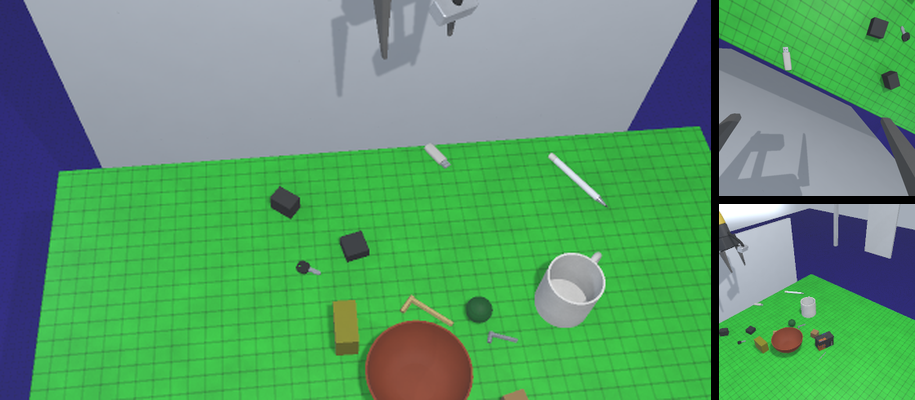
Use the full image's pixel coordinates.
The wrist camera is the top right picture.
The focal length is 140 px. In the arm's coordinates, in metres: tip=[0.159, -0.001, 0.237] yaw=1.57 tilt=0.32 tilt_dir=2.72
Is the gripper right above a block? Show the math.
Block: at (877, 28)
Spot straight below the gripper: (807, 72)
Offset right in the image ≈ 0.165 m
Offset up in the image ≈ 0.106 m
Image right, in the arm's axes = (cos(yaw), sin(yaw)) = (cos(1.57), sin(1.57)) = (0.001, 1.000)
Image up, in the arm's axes = (-sin(yaw), cos(yaw)) = (-1.000, 0.001)
Move = offset right × image right + offset up × image up = 0.165 × (0.001, 1.000) + 0.106 × (-1.000, 0.001) = (-0.106, 0.165) m
Target = tip + move = (0.159, -0.001) + (-0.106, 0.165) = (0.053, 0.164) m
Distance to move = √((-0.106)² + 0.165²) = 0.196 m
Lined up (within 0.02 m)? 0.196 ≥ 0.02, so no
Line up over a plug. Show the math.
Plug: at (787, 59)
Spot straight below the gripper: (807, 72)
Offset right in the image ≈ -0.047 m
Offset up in the image ≈ 0.032 m
Image right, in the arm's axes = (cos(yaw), sin(yaw)) = (cos(1.57), sin(1.57)) = (0.001, 1.000)
Image up, in the arm's axes = (-sin(yaw), cos(yaw)) = (-1.000, 0.001)
Move = offset right × image right + offset up × image up = -0.047 × (0.001, 1.000) + 0.032 × (-1.000, 0.001) = (-0.032, -0.047) m
Target = tip + move = (0.159, -0.001) + (-0.032, -0.047) = (0.127, -0.048) m
Distance to move = √((-0.032)² + (-0.047)²) = 0.057 m
Lined up to begin with (within 0.02 m)? 0.057 ≥ 0.02, so no
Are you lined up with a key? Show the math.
Key: at (905, 34)
Spot straight below the gripper: (807, 72)
Offset right in the image ≈ 0.250 m
Offset up in the image ≈ 0.097 m
Image right, in the arm's axes = (cos(yaw), sin(yaw)) = (cos(1.57), sin(1.57)) = (0.001, 1.000)
Image up, in the arm's axes = (-sin(yaw), cos(yaw)) = (-1.000, 0.001)
Move = offset right × image right + offset up × image up = 0.250 × (0.001, 1.000) + 0.097 × (-1.000, 0.001) = (-0.097, 0.250) m
Target = tip + move = (0.159, -0.001) + (-0.097, 0.250) = (0.062, 0.249) m
Distance to move = √((-0.097)² + 0.250²) = 0.268 m
Lined up (within 0.02 m)? 0.268 ≥ 0.02, so no
